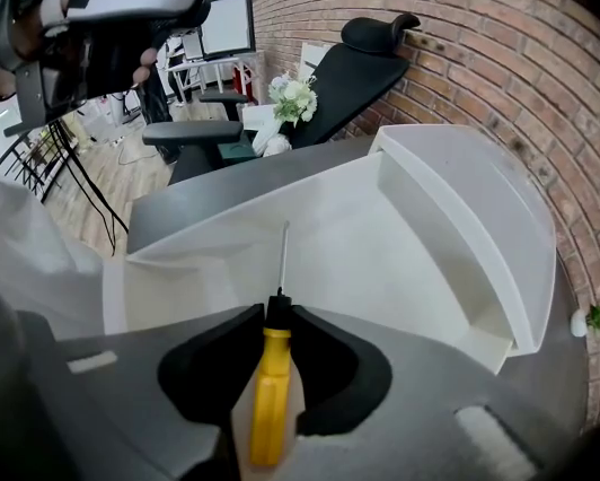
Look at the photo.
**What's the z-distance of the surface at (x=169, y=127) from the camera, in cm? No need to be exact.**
26 centimeters.

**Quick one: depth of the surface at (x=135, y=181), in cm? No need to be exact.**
109 centimeters.

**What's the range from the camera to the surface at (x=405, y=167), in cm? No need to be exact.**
10 centimeters.

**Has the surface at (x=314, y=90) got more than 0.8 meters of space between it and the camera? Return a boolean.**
False

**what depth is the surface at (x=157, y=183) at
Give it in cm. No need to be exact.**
110 centimeters.

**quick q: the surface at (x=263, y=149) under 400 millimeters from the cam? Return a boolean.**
False

